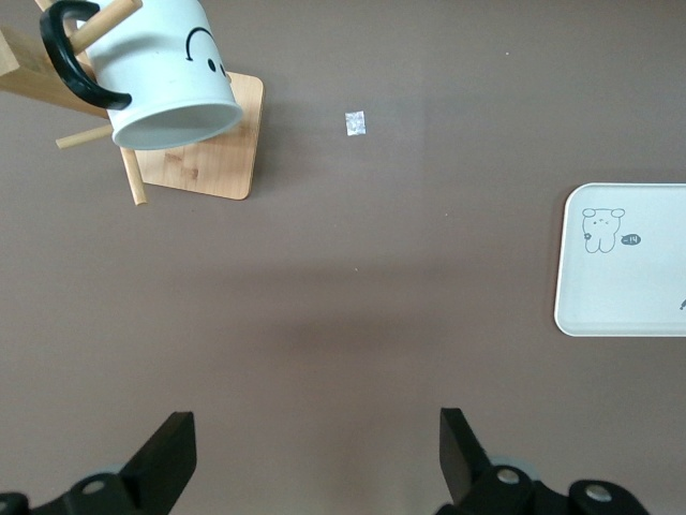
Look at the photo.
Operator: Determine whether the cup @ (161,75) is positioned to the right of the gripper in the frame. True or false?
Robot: False.
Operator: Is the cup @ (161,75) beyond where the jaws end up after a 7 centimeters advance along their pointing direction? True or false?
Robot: True.
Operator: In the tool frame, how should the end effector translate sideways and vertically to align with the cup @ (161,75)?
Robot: 11.3 centimeters to the left; 17.6 centimeters up.
